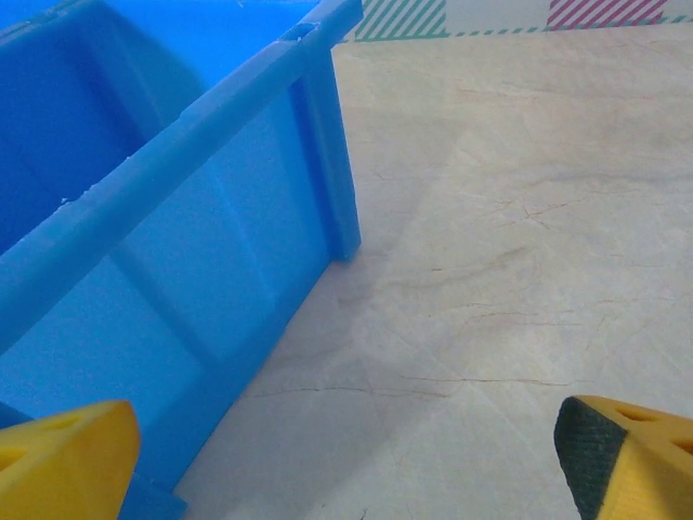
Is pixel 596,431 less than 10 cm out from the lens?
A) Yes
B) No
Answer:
A
